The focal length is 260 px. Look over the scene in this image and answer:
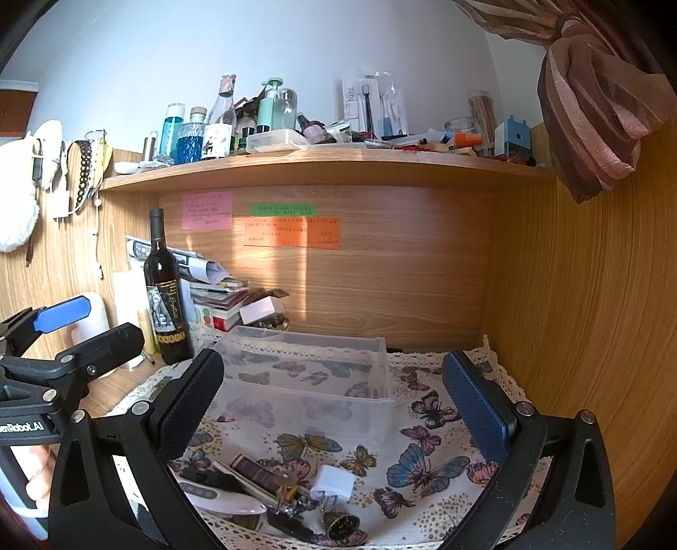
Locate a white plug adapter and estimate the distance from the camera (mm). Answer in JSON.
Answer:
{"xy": [334, 487], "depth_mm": 181}

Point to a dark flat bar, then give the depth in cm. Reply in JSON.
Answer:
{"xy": [258, 472], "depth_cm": 20.9}

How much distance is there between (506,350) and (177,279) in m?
0.581

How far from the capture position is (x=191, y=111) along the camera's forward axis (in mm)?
322

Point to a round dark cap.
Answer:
(343, 527)

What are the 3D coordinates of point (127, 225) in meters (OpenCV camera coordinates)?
(-0.456, -0.123, 0.439)

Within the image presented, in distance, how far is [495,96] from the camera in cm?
39.1

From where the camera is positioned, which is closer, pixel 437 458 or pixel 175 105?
pixel 437 458

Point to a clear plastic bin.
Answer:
[313,381]

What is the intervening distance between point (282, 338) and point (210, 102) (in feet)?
1.901

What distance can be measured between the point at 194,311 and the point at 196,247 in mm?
180

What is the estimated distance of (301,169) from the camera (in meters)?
0.332

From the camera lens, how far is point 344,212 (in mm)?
491

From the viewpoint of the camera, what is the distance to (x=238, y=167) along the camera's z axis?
0.965 ft

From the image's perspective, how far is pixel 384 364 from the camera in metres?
0.327

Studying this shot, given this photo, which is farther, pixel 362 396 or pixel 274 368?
pixel 274 368

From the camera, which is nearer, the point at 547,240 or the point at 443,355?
the point at 547,240

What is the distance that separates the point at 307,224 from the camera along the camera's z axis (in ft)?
1.661

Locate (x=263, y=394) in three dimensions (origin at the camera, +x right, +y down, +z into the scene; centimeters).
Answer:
(-8.0, 13.0, 27.3)

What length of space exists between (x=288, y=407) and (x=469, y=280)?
41.6cm

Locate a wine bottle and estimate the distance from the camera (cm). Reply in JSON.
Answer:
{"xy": [165, 292], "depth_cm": 38.0}

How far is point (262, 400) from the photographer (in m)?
0.277
